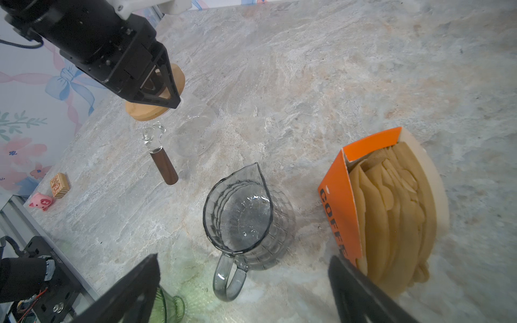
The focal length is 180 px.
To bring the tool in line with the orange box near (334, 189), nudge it right.
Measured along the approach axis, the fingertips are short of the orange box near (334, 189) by 9.1 centimetres.
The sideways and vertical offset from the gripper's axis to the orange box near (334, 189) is 9.5 centimetres to the right and 2.0 centimetres down.
